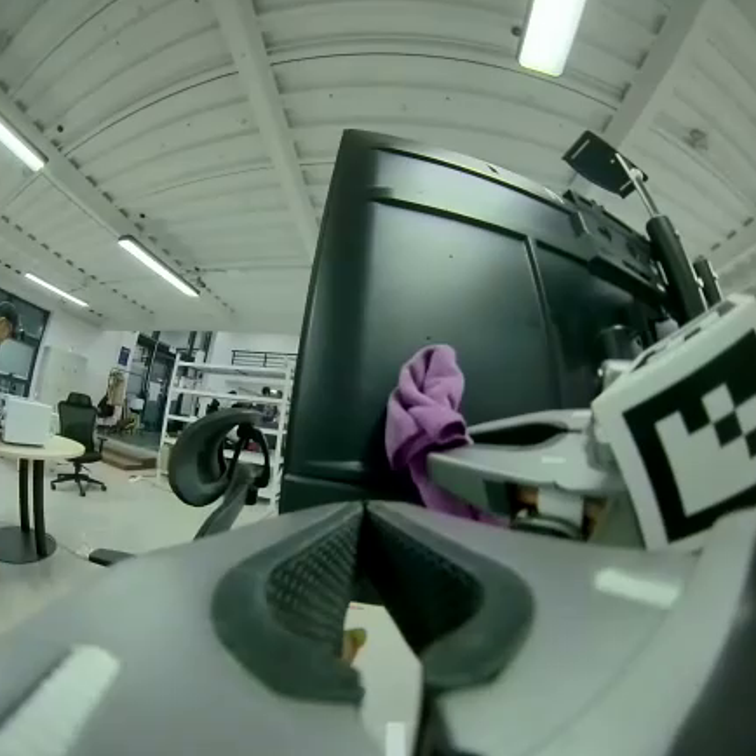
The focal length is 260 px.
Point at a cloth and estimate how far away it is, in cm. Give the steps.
Pixel: (424, 406)
Edges: (385, 457), (467, 434)
Span in the image = √((467 - 385)² + (457 - 434)²) = 85 px
Actual span ≈ 5.5 cm
Depth = focal length · actual span / span in the image = 260 · 5.5 / 85 = 16.8 cm
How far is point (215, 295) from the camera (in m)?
3.388
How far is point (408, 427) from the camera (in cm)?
16.6
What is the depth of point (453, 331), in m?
0.264
